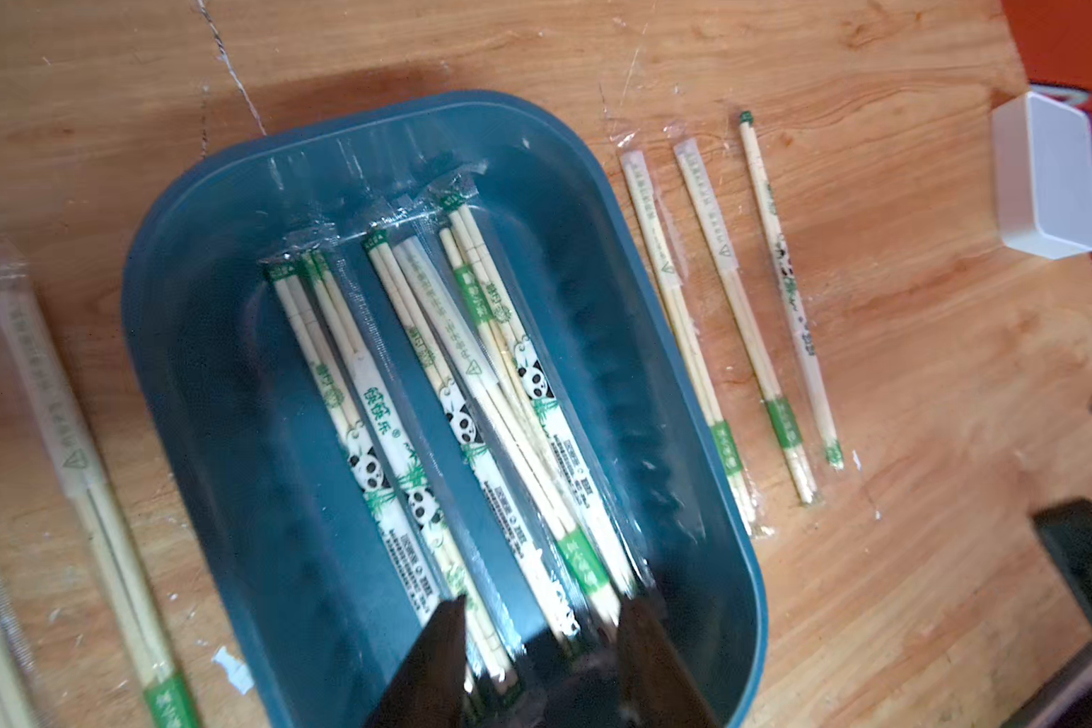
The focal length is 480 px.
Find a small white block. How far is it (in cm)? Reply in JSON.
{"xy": [1044, 132], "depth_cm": 34.5}
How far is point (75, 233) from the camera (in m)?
0.189
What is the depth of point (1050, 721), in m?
0.318
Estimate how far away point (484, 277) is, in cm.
21.9
